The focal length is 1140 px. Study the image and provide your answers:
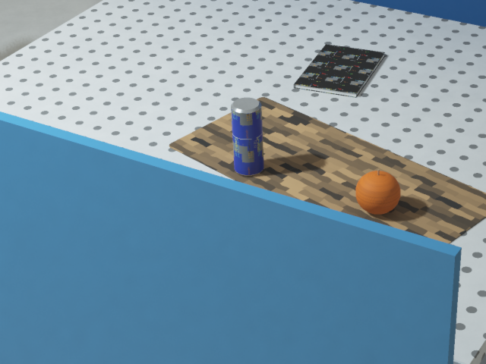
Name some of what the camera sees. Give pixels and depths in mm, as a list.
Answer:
- can [247, 136]: 1973 mm

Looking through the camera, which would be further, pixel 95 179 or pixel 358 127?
pixel 358 127

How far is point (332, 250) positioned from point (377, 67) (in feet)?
3.191

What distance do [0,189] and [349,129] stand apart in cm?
69.8

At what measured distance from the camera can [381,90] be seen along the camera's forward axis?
2273mm

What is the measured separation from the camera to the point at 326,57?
2.388 m

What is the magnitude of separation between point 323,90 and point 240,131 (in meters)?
0.360

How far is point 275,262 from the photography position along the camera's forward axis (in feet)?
4.999

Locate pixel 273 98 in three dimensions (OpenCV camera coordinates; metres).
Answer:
(0.061, -0.165, 2.263)

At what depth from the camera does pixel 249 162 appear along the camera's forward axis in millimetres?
2001

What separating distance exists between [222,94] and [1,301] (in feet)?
2.099

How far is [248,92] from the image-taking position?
2.292 metres

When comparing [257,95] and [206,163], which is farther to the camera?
[257,95]

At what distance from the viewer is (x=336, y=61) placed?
2371 mm

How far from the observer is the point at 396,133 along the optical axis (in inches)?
83.76

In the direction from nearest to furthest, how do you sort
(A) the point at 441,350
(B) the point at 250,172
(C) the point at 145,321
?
1. (A) the point at 441,350
2. (C) the point at 145,321
3. (B) the point at 250,172

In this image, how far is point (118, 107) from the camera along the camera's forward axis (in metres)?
2.263

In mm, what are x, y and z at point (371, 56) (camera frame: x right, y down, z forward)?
(268, -262, 2382)
